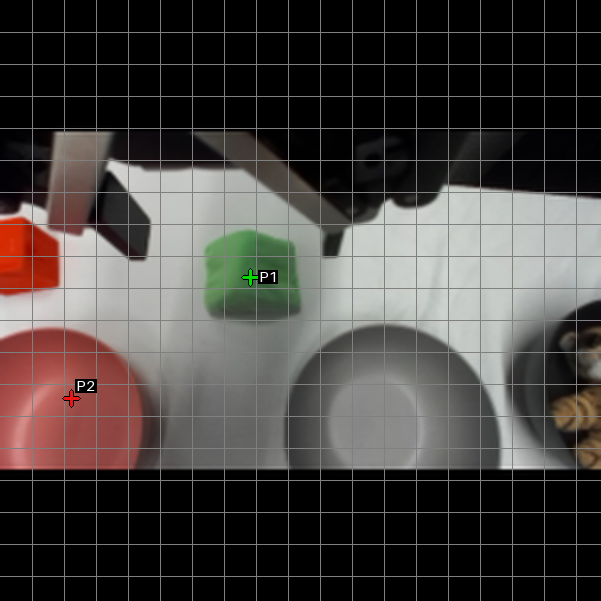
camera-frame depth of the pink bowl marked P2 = 12.2 in
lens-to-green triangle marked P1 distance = 12.4 in
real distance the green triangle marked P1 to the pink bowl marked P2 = 8.2 in
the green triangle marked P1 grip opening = 3.8 in
